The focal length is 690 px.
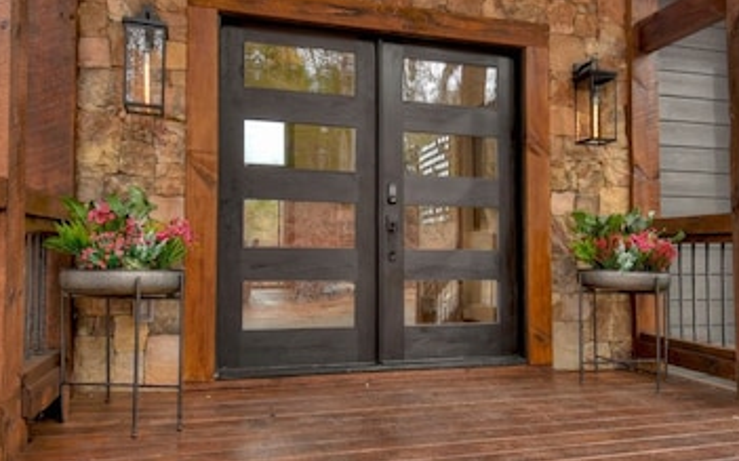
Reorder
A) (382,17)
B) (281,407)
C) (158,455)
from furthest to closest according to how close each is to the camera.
1. (382,17)
2. (281,407)
3. (158,455)

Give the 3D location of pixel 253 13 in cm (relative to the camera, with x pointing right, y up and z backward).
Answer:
(-62, 117, -365)

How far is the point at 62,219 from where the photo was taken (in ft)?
10.6

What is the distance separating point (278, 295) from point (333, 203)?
592 millimetres

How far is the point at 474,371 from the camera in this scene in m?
3.98

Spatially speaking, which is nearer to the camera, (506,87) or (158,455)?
(158,455)

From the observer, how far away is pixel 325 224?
12.9 feet

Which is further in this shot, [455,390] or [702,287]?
[702,287]

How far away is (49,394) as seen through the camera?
2921mm

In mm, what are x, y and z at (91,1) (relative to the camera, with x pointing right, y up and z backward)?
(-1392, 1160, -3457)

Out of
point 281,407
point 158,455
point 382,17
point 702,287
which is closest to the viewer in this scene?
point 158,455

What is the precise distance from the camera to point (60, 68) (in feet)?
11.0

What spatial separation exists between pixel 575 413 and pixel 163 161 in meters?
2.34

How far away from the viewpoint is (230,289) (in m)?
3.79

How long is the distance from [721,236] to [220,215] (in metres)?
2.74

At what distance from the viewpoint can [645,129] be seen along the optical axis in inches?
169

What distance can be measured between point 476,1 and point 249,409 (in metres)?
2.61

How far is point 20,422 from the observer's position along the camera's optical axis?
2506 millimetres

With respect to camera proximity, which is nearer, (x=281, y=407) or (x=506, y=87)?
(x=281, y=407)

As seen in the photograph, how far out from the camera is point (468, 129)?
4170mm

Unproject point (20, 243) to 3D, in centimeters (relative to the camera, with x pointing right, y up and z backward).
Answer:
(-120, -3, -247)

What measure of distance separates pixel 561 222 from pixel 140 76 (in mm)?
2539

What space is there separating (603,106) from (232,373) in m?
2.65
